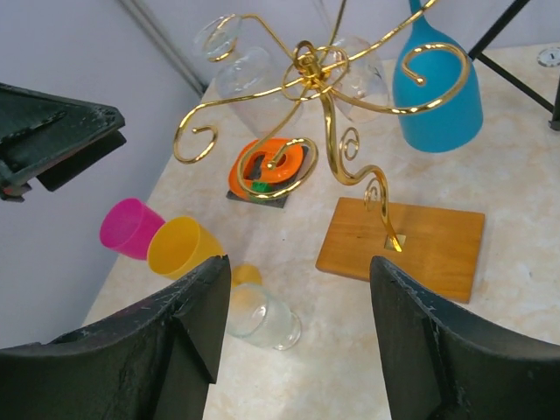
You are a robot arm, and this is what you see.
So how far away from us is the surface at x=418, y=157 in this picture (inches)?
23.1 inches
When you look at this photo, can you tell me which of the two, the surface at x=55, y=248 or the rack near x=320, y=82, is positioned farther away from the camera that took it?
the surface at x=55, y=248
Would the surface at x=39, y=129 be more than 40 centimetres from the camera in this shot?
no
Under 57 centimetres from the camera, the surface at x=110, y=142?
yes
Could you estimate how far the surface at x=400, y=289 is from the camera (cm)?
10.3 centimetres
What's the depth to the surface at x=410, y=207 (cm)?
52.7 centimetres
